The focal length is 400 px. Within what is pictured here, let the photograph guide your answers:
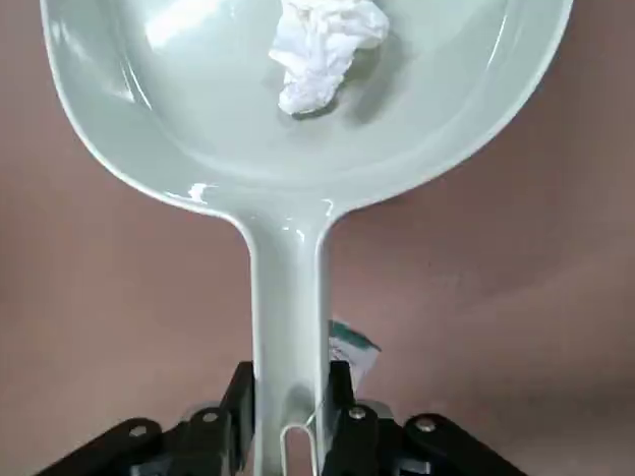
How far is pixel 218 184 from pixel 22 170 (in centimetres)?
28.5

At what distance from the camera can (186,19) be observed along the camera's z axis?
0.21 metres

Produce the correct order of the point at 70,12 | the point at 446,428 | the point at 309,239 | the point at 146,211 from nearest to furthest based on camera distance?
the point at 446,428 → the point at 309,239 → the point at 70,12 → the point at 146,211

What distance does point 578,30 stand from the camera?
0.832ft

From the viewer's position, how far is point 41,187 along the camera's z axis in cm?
35.7

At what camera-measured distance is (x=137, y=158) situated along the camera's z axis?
171 millimetres

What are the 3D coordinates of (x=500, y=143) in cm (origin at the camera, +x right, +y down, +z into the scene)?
(12.8, -6.6, 27.5)

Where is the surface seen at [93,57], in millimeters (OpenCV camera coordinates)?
(-106, -86, 186)

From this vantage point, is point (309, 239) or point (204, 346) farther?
point (204, 346)

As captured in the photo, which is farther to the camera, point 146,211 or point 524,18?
point 146,211

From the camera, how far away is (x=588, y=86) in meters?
0.26

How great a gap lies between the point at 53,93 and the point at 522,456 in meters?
0.49

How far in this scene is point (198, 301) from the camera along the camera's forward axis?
1.130 feet

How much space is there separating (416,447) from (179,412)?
1.083 ft

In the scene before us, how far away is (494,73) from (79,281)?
14.72 inches

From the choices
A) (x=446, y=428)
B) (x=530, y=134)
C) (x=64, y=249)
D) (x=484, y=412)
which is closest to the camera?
(x=446, y=428)

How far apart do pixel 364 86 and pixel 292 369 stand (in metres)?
0.14

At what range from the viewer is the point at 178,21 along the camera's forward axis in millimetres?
210

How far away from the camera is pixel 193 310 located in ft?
1.14

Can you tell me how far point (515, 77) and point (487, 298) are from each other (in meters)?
0.18

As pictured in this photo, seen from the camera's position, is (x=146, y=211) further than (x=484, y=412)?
Yes

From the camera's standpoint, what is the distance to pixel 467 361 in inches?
11.98

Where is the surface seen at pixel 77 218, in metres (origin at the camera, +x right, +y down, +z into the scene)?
(-0.217, -0.018, 0.355)
